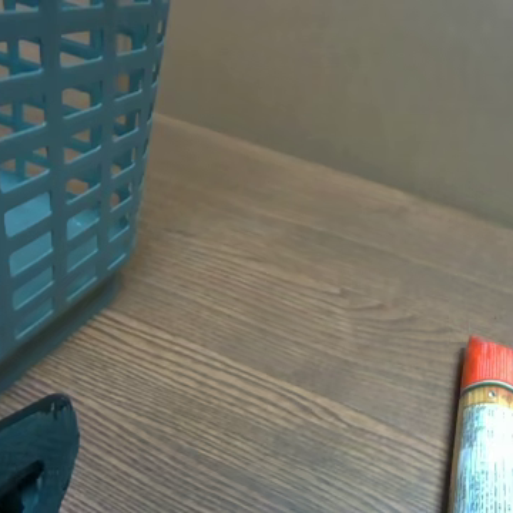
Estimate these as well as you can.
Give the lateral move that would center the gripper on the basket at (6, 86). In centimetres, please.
11.5 centimetres to the left to line up with the basket at (6, 86).

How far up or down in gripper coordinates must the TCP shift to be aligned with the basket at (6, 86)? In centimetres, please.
The gripper's vertical error to the basket at (6, 86), expressed in its own frame, is 5.4 centimetres up.

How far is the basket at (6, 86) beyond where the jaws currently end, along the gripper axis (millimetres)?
112 millimetres from the fingertips.

